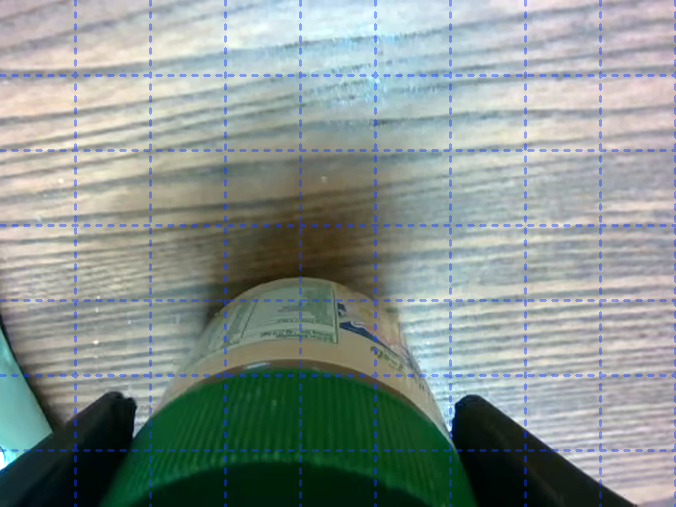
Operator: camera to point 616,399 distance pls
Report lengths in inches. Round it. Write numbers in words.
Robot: six inches
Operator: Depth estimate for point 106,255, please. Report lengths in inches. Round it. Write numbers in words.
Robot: five inches
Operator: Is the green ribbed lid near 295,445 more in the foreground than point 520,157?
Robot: yes
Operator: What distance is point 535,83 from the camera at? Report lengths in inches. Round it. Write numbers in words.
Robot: five inches
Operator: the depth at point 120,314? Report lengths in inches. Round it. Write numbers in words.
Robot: five inches
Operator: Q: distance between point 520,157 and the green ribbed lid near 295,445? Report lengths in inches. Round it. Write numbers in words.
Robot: four inches
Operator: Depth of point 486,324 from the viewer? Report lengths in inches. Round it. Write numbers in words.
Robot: six inches
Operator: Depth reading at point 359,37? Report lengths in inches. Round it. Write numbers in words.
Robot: five inches
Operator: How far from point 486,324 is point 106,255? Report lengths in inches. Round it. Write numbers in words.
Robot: five inches
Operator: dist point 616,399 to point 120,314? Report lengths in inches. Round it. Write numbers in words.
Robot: six inches
